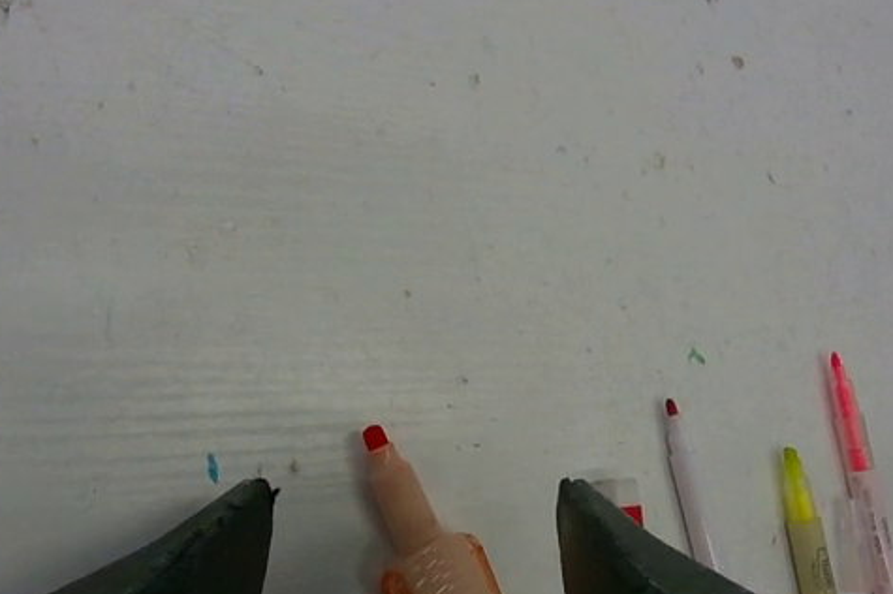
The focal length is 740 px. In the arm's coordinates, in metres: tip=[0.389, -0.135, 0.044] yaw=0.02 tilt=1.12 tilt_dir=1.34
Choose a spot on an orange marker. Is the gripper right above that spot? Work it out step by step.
Orange marker: pixel (442, 593)
Spot straight below the gripper: (363, 499)
Gap right in the image: about 0.017 m
Gap up in the image: about -0.021 m
Image right, in the arm's axes = (cos(yaw), sin(yaw)) = (cos(0.02), sin(0.02)) = (1.000, 0.020)
Image up, in the arm's axes = (-sin(yaw), cos(yaw)) = (-0.020, 1.000)
Move = gap right * image right + gap up * image up = 0.017 * (1.000, 0.020) + (-0.021) * (-0.020, 1.000) = (0.017, -0.021) m
New position = tip + move = (0.389, -0.135) + (0.017, -0.021) = (0.406, -0.156) m
Length of the move = sqrt(0.017^2 + (-0.021)^2) = 0.027 m
Lined up (within 0.02 m)? 0.027 >= 0.02, so no
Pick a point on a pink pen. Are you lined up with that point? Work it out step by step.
Pink pen: pixel (848, 418)
Spot straight below the gripper: (363, 499)
Gap right in the image: about 0.191 m
Gap up in the image: about 0.035 m
Image right, in the arm's axes = (cos(yaw), sin(yaw)) = (cos(0.02), sin(0.02)) = (1.000, 0.020)
Image up, in the arm's axes = (-sin(yaw), cos(yaw)) = (-0.020, 1.000)
Move = gap right * image right + gap up * image up = 0.191 * (1.000, 0.020) + 0.035 * (-0.020, 1.000) = (0.190, 0.039) m
New position = tip + move = (0.389, -0.135) + (0.190, 0.039) = (0.579, -0.096) m
Length of the move = sqrt(0.190^2 + 0.039^2) = 0.194 m
Lined up (within 0.02 m)? 0.194 >= 0.02, so no
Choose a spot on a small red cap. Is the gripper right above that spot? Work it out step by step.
Small red cap: pixel (375, 437)
Spot straight below the gripper: (363, 499)
Gap right in the image: about 0.001 m
Gap up in the image: about 0.015 m
Image right, in the arm's axes = (cos(yaw), sin(yaw)) = (cos(0.02), sin(0.02)) = (1.000, 0.020)
Image up, in the arm's axes = (-sin(yaw), cos(yaw)) = (-0.020, 1.000)
Move = gap right * image right + gap up * image up = 0.001 * (1.000, 0.020) + 0.015 * (-0.020, 1.000) = (0.001, 0.015) m
New position = tip + move = (0.389, -0.135) + (0.001, 0.015) = (0.390, -0.120) m
Length of the move = sqrt(0.001^2 + 0.015^2) = 0.015 m
Lined up (within 0.02 m)? 0.015 < 0.02, so yes
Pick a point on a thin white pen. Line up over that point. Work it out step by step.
Thin white pen: pixel (681, 452)
Spot straight below the gripper: (363, 499)
Gap right in the image: about 0.104 m
Gap up in the image: about 0.017 m
Image right, in the arm's axes = (cos(yaw), sin(yaw)) = (cos(0.02), sin(0.02)) = (1.000, 0.020)
Image up, in the arm's axes = (-sin(yaw), cos(yaw)) = (-0.020, 1.000)
Move = gap right * image right + gap up * image up = 0.104 * (1.000, 0.020) + 0.017 * (-0.020, 1.000) = (0.104, 0.019) m
New position = tip + move = (0.389, -0.135) + (0.104, 0.019) = (0.493, -0.116) m
Length of the move = sqrt(0.104^2 + 0.019^2) = 0.106 m
Already lined up (within 0.02 m)? 0.106 >= 0.02, so no
